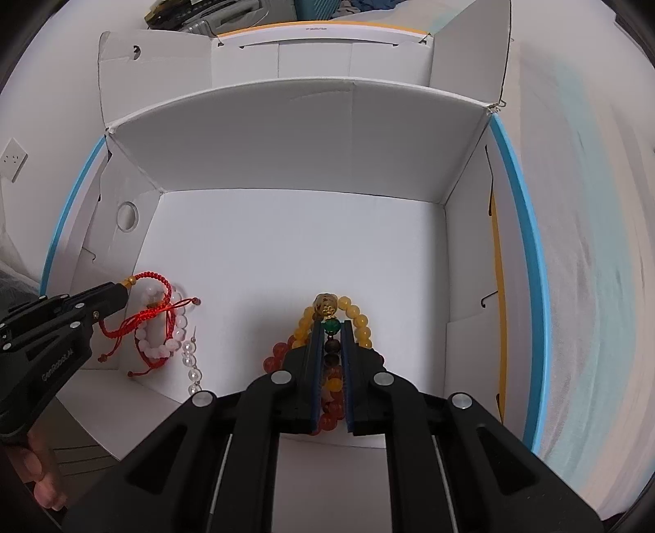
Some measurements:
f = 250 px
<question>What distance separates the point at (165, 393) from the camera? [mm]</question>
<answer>180 mm</answer>
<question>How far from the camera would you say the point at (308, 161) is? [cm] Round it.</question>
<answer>20 cm</answer>
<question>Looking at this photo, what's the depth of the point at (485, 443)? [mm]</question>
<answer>48 mm</answer>
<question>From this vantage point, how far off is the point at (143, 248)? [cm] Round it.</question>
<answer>23 cm</answer>
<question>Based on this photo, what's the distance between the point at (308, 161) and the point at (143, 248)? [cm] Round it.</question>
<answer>21 cm</answer>
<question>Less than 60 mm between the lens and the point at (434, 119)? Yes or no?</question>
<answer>no</answer>
